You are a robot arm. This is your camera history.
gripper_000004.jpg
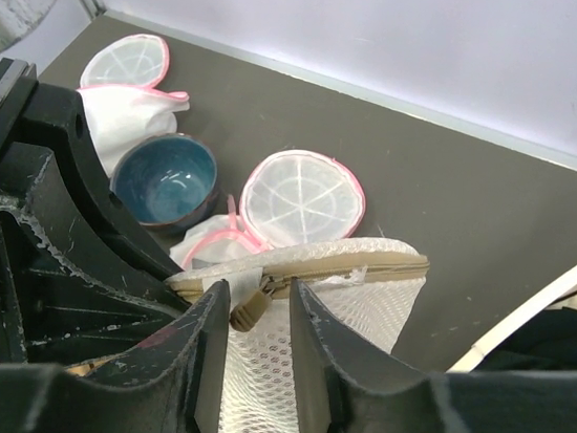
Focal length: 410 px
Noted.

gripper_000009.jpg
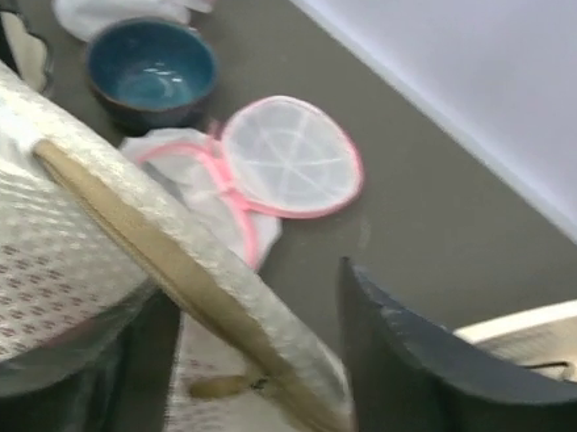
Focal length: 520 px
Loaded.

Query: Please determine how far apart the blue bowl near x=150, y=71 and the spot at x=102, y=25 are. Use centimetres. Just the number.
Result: 7.1
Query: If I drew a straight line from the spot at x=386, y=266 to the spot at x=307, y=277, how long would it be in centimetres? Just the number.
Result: 8.8
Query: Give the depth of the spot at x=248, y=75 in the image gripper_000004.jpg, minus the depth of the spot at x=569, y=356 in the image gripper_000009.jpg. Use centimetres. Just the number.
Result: 19.2
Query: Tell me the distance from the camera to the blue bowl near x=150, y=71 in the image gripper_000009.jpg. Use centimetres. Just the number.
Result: 59.2
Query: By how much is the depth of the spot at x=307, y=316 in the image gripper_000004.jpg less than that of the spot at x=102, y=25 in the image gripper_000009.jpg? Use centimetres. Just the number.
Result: 45.9
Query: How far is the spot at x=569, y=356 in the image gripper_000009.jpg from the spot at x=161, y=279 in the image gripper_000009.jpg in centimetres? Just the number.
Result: 49.8
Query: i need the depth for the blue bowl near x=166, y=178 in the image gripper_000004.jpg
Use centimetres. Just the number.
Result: 57.5
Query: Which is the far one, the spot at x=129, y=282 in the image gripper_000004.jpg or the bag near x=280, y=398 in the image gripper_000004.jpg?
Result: bag near x=280, y=398 in the image gripper_000004.jpg
